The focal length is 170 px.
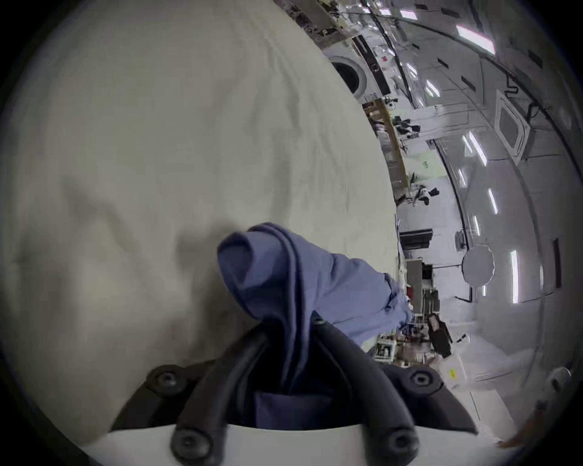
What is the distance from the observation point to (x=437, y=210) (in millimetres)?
3627

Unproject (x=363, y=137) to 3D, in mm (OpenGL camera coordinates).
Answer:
(258, 345, -528)

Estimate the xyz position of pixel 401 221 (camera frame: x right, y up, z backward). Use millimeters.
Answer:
(3149, 331, -4332)

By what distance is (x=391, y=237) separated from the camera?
661 mm

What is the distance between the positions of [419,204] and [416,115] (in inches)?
144.52

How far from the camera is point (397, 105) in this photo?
4.61 m

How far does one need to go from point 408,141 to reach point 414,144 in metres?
0.26

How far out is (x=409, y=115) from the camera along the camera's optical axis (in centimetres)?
437.0

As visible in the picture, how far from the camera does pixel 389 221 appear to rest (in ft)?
2.25

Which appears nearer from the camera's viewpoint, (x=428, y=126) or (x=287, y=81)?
(x=287, y=81)

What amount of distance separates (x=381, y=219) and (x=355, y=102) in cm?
67.5

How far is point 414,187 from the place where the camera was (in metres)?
3.48

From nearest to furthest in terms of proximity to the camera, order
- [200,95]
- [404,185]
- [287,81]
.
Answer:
[200,95], [287,81], [404,185]

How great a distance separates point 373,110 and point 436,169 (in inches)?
169.53

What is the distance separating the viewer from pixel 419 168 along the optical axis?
3.98m

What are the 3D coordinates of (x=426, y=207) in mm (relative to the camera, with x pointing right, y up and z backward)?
(3725, 723, -3822)

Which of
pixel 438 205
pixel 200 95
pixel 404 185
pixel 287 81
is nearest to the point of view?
pixel 200 95

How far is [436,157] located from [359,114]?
543.0 centimetres

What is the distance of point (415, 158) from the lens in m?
4.14

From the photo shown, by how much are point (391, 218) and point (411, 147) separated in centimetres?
667.5

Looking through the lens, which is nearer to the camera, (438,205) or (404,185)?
(404,185)

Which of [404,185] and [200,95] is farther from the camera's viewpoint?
[404,185]

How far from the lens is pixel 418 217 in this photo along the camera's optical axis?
4010 mm
